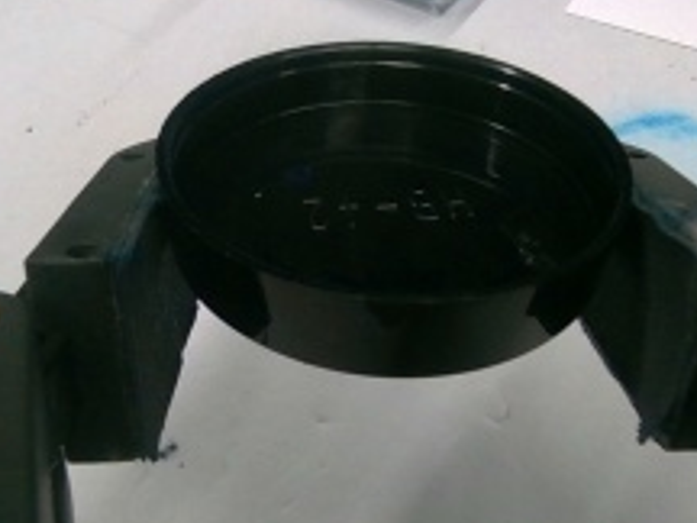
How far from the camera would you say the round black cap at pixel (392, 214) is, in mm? Around 84 mm.
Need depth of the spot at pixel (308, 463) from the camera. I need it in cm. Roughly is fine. Roughly 14 cm from the viewpoint.
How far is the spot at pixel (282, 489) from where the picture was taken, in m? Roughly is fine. Its depth is about 0.14 m.
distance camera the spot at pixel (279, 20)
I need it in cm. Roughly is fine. I'd estimate 22 cm.
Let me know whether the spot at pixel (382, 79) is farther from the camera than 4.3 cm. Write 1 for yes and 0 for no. 1
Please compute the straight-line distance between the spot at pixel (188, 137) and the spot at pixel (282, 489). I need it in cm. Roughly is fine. Around 8 cm, point to point.
